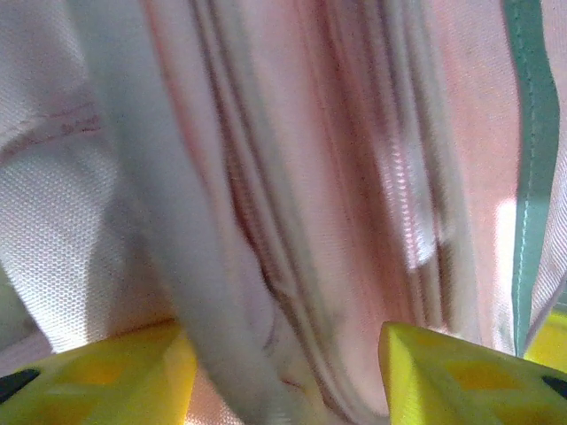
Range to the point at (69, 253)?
71 millimeters.
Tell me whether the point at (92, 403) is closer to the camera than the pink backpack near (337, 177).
Yep.
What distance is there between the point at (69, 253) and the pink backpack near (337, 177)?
64 millimeters.
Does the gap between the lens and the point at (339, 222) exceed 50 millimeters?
Yep.
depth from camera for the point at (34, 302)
72 millimeters.
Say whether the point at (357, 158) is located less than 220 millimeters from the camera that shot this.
Yep.
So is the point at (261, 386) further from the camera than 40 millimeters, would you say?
Yep.
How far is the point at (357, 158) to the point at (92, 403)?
76 millimeters.
